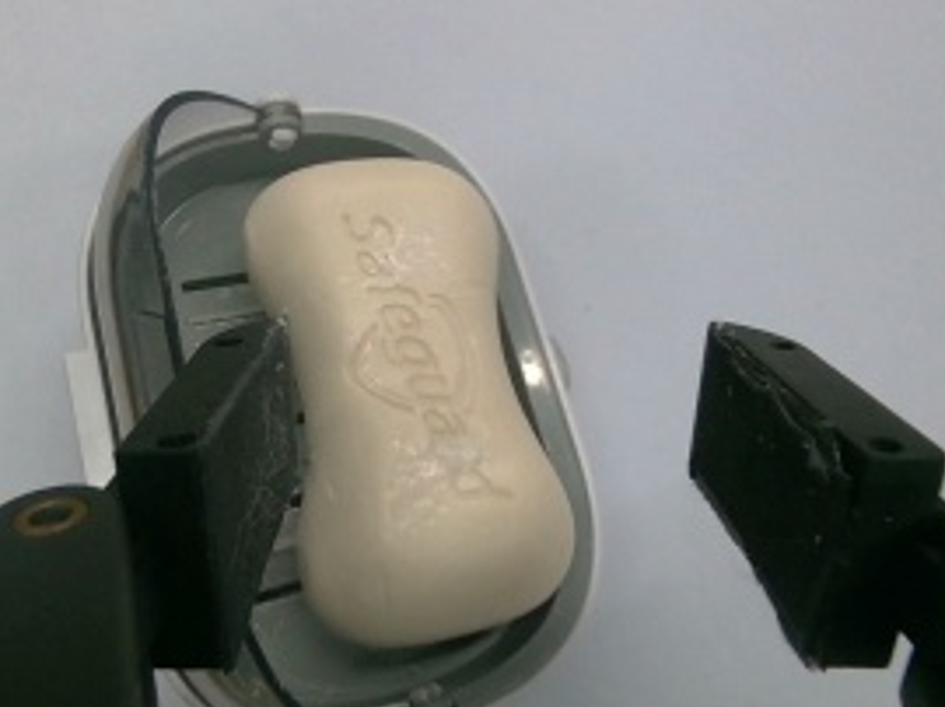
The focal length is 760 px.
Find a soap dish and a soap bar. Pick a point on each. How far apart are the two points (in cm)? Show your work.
Soap dish: at (117, 253), depth: about 15.0 cm
Soap bar: at (414, 411), depth: about 13.6 cm
Offset across the image: about 6.7 cm
Depth offset = 15.0 - 13.6 = 1.4 cm
Distance = sqrt(offset across the image^2 + depth offset^2) = sqrt(6.7^2 + 1.4^2) = 6.8 cm
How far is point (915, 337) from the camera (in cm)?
21.0
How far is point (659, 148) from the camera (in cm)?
21.7
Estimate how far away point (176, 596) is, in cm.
8.0
